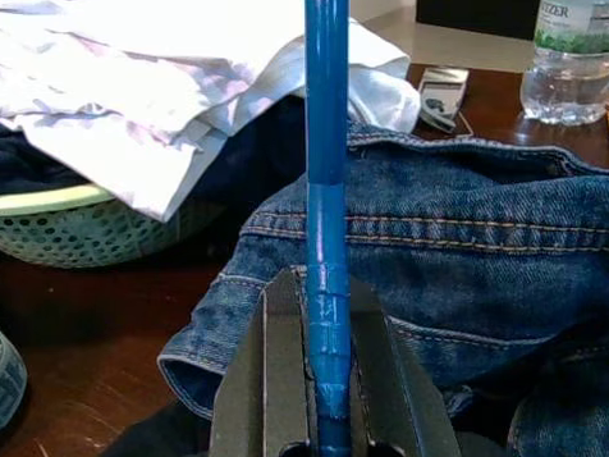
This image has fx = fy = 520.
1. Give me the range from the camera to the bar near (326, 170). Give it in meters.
Approximately 0.077 meters
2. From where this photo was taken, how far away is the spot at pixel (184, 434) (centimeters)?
Approximately 22.8 centimeters
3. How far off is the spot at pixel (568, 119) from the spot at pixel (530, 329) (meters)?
Approximately 0.375 meters
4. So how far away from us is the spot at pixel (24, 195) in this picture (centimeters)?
Approximately 26.8 centimeters
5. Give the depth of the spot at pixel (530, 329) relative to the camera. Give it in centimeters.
Approximately 18.1 centimeters
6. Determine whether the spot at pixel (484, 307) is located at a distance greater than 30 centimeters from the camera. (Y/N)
N
